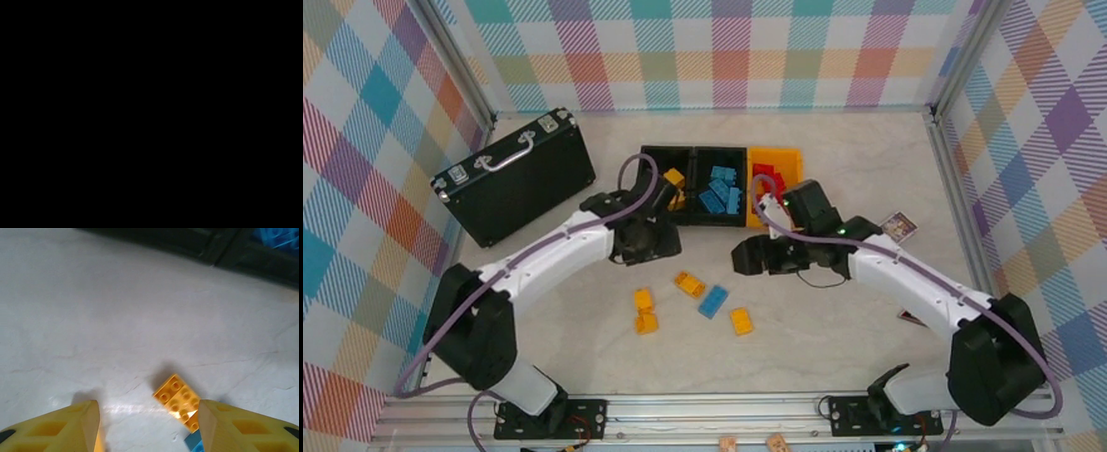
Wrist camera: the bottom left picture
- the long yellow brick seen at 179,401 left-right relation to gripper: right
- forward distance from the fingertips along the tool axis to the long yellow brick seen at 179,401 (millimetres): 70
